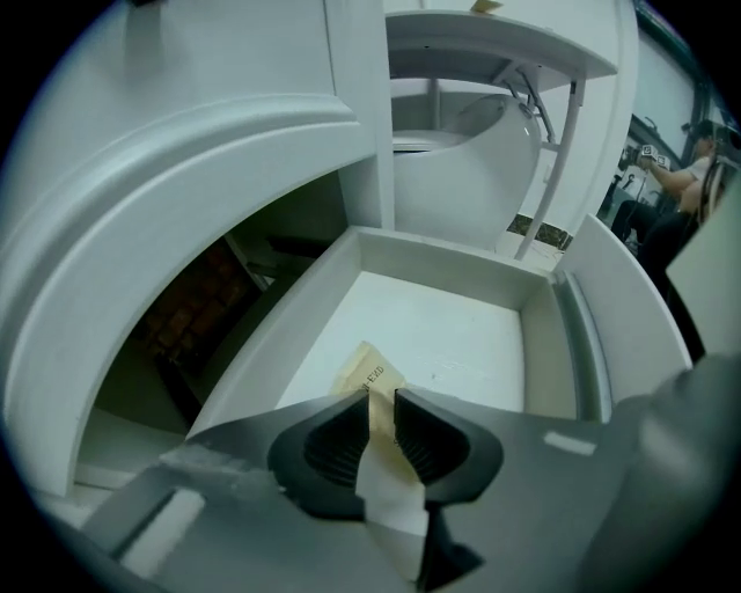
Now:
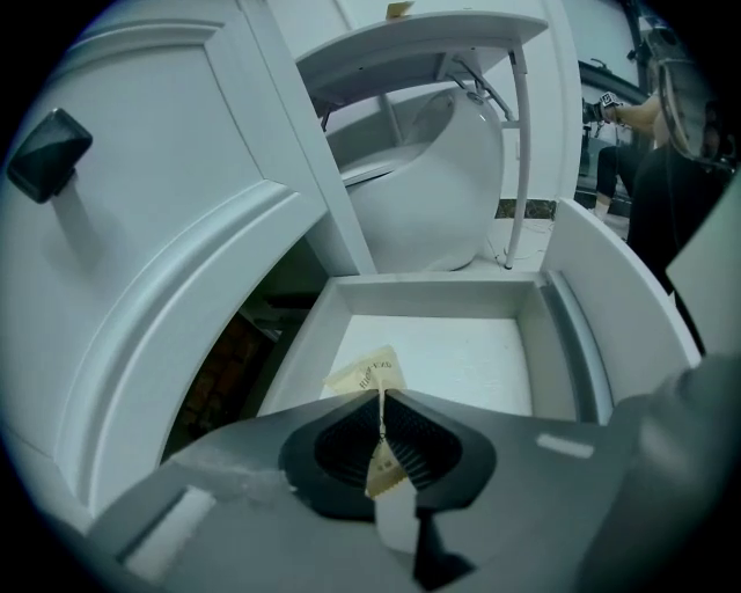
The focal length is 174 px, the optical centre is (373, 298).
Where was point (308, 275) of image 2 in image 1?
[326, 220]
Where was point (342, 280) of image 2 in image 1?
[364, 230]
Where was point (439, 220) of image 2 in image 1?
[458, 212]
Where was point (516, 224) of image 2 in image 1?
[526, 241]
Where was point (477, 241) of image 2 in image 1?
[485, 245]
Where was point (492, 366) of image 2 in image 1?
[493, 347]
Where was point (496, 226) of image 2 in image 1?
[505, 238]
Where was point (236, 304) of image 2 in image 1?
[277, 190]
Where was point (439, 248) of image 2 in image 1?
[449, 240]
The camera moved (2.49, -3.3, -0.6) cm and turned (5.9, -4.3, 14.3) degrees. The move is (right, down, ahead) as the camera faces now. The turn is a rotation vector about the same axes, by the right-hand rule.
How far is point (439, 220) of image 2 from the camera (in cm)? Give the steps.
In image 1: (458, 212)
Lens distortion: too large to triangulate
Depth: about 44.9 cm
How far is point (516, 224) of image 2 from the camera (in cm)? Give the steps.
In image 1: (526, 241)
Lens distortion: too large to triangulate
Depth: about 43.8 cm
